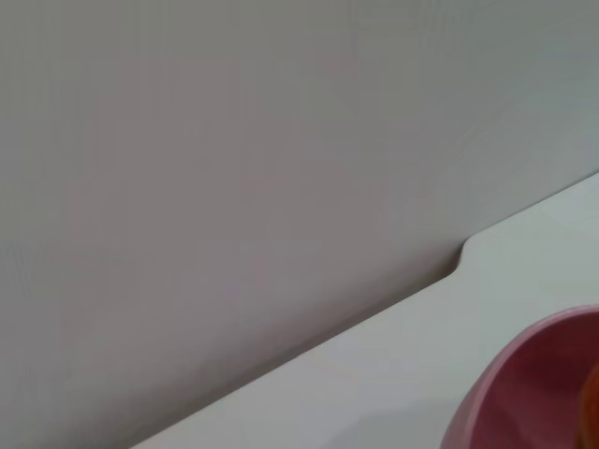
Input: How much larger is the depth of the spot at [562, 146] than that of the spot at [476, 287] in cm?
Output: approx. 7 centimetres
Input: Verify: the spot at [470, 200] has smaller depth from the camera than the spot at [39, 181]. Yes or no?
Output: no
Input: What's the as-the-crow-flies distance from the spot at [562, 146] to the spot at [476, 287] in cm?
Output: approx. 17 centimetres
